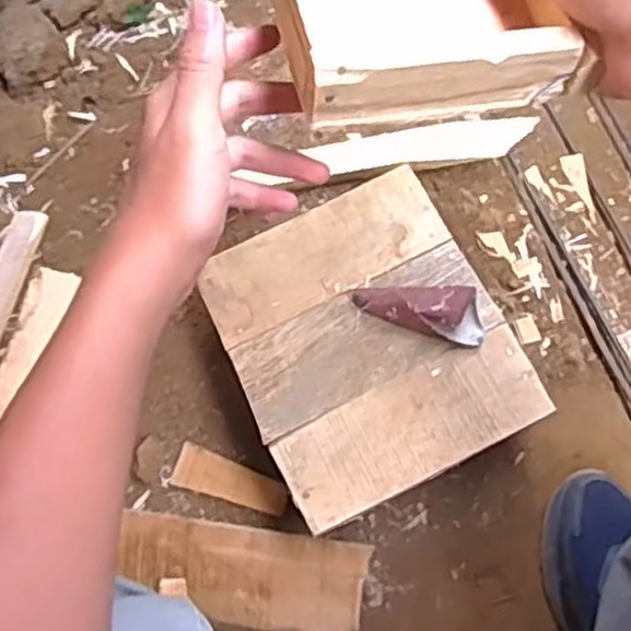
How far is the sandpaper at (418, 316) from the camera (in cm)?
74.9
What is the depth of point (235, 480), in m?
0.830
